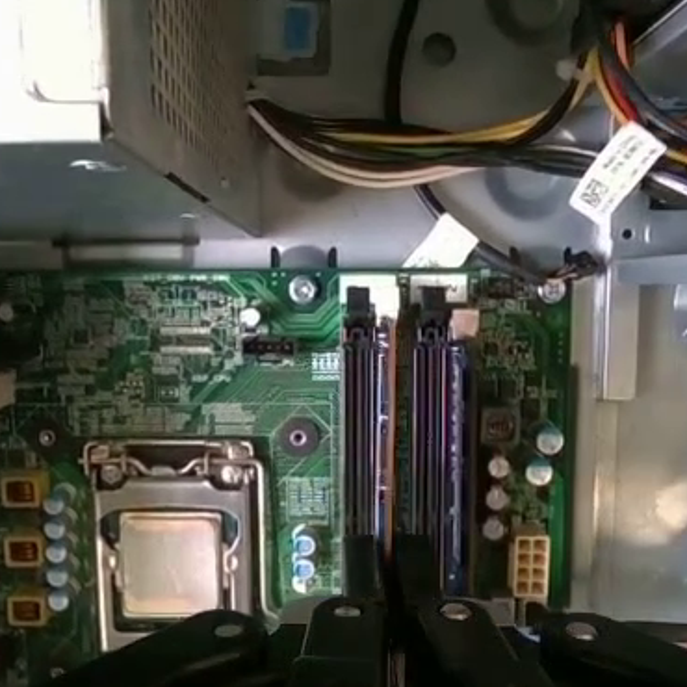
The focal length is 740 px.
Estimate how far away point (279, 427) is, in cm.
21.8
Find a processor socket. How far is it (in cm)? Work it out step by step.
Position in the image: (177, 504)
Edge pixels: (97, 546), (253, 532)
Size in the image = sqrt((253 - 97)^2 + (546 - 532)^2) = 157 px
Physical size: about 4.6 cm
Distance = focal length * physical size / size in the image = 740 * 4.6 / 157 = 21.7 cm
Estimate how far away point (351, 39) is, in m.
0.215
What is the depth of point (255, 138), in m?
0.210
